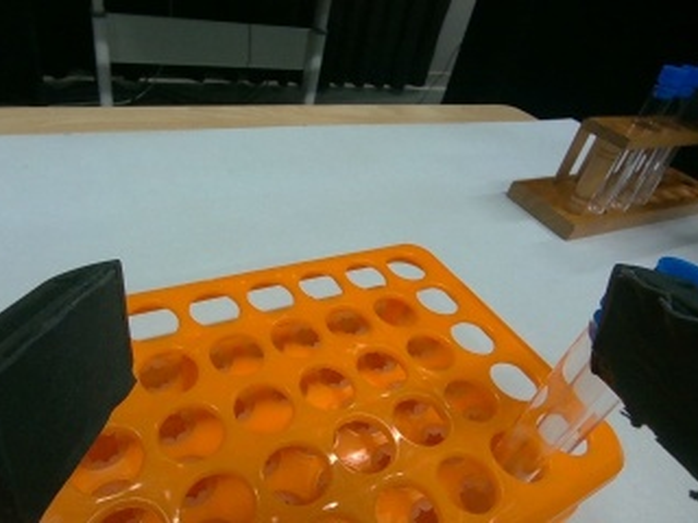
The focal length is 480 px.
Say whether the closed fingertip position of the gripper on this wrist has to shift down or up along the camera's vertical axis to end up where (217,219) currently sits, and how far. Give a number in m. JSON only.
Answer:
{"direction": "up", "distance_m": 0.035}

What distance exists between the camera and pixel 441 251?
326 mm

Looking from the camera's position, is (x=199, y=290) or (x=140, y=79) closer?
(x=199, y=290)

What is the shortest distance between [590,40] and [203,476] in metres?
1.31

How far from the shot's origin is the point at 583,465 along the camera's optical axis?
0.508 feet

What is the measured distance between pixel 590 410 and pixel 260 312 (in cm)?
11.0

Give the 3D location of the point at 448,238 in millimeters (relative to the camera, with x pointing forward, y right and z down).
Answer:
(341, 70, -16)

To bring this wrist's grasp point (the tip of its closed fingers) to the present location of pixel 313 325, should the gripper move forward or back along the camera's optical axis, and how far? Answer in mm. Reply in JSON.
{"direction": "forward", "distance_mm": 61}

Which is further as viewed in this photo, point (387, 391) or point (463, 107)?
point (463, 107)

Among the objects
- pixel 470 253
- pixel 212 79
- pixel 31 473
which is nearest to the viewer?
pixel 31 473

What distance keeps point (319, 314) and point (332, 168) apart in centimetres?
22.9

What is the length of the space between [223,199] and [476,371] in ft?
0.69

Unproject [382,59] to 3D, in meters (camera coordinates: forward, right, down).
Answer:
(2.496, 0.173, -1.058)

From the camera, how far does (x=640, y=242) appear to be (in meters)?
0.40

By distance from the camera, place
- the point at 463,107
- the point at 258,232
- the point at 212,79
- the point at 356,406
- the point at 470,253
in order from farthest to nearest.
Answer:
the point at 212,79 → the point at 463,107 → the point at 470,253 → the point at 258,232 → the point at 356,406

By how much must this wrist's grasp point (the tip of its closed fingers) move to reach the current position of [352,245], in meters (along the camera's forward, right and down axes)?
(0.195, 0.000, -0.018)

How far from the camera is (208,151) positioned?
36.7 cm

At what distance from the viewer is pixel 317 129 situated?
1.462 feet

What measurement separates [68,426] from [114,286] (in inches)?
0.89

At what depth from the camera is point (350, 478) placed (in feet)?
0.43

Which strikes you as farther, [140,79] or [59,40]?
[140,79]

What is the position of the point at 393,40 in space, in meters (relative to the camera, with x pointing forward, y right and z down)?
(2.457, 0.227, -1.142)

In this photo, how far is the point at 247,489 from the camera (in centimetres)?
12.3

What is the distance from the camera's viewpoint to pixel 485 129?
545 millimetres

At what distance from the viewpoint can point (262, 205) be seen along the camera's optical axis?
1.057 ft

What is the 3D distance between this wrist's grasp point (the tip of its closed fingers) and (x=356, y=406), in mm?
54

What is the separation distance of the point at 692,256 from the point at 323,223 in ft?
1.01
